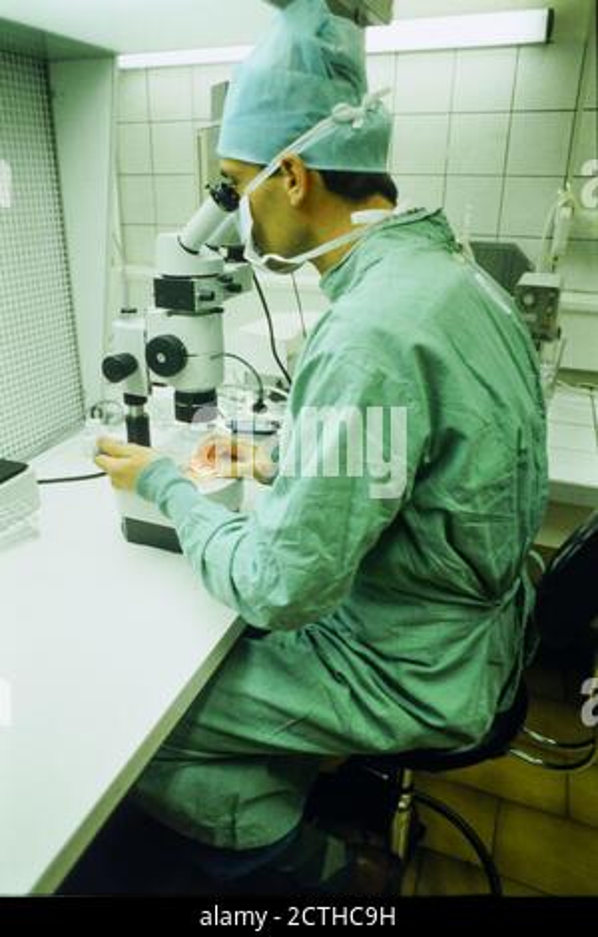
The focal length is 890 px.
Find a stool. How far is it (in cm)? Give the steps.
Position in the image: (399, 794)
Edges: (309, 814), (523, 724)
Size in pixels = √((523 - 309)² + (814 - 724)²) = 232 px
Real size ≈ 33.1 cm
Distance = focal length × real size / size in pixels = 890 × 33.1 / 232 = 127.0 cm
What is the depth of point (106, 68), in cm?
128.9
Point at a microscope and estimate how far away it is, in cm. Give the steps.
Position in the image: (182, 347)
Edges: (142, 543), (210, 188)
Size in pixels = √((210 - 142)² + (543 - 188)²) = 361 px
Real size ≈ 44.4 cm
Distance = focal length × real size / size in pixels = 890 × 44.4 / 361 = 109.5 cm
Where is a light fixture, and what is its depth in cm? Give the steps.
Position in the image: (393, 36)
Edges: (118, 64), (553, 20)
Size in pixels = √((553 - 118)² + (64 - 20)²) = 437 px
Real size ≈ 88.2 cm
Distance = focal length × real size / size in pixels = 890 × 88.2 / 437 = 179.6 cm
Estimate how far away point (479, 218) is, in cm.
197.0
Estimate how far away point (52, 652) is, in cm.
90.6
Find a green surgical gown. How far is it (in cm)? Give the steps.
Position in the image: (357, 553)
Edges: (250, 846), (471, 266)
Size in pixels = √((471 - 250)² + (846 - 266)²) = 621 px
Real size ≈ 65.3 cm
Distance = focal length × real size / size in pixels = 890 × 65.3 / 621 = 93.6 cm
